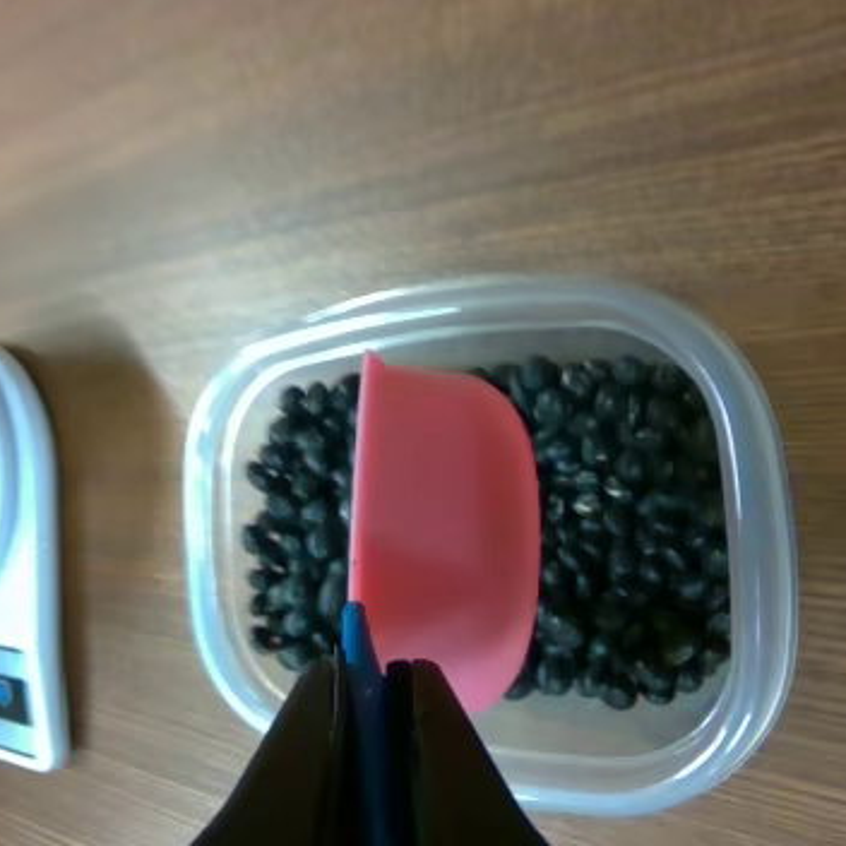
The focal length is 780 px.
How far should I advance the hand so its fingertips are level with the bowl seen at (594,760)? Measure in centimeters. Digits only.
5.2
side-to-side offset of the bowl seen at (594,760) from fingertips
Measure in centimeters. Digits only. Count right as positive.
4.8
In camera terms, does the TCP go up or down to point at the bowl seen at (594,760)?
down
